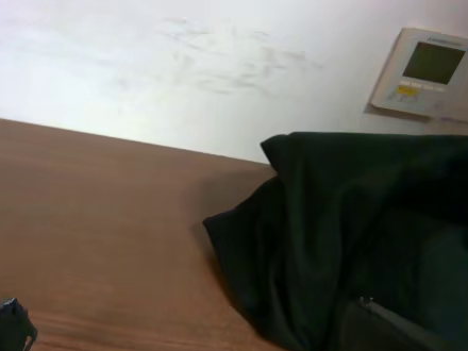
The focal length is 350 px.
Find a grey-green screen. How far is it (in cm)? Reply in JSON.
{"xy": [429, 72], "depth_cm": 54.4}
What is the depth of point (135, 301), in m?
0.312
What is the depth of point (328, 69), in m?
0.555
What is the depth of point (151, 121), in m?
0.601
